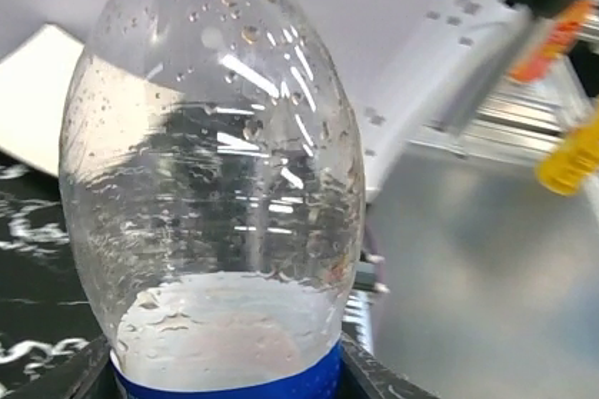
Prompt: Estimate the distance from the fingertips to the translucent blue bottle located at [213, 168].
Response: The straight-line distance between the gripper tips and the translucent blue bottle located at [213, 168] is 7.0 cm.

